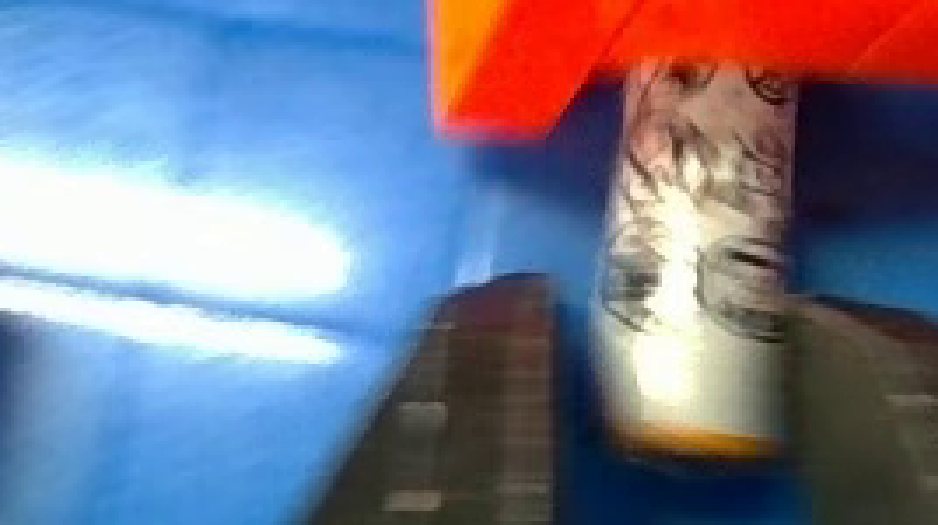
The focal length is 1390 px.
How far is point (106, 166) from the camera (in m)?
0.11
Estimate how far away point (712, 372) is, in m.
0.11
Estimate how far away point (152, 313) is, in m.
0.11
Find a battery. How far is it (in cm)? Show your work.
Location: (698, 229)
Endpoints: (603, 256), (785, 266)
Apparent size = sqrt((785 - 603)**2 + (266 - 256)**2) = 182 px
Physical size ~ 1.5 cm
Distance from the camera = focal length * physical size / apparent size = 1390 * 1.5 / 182 = 11.5 cm
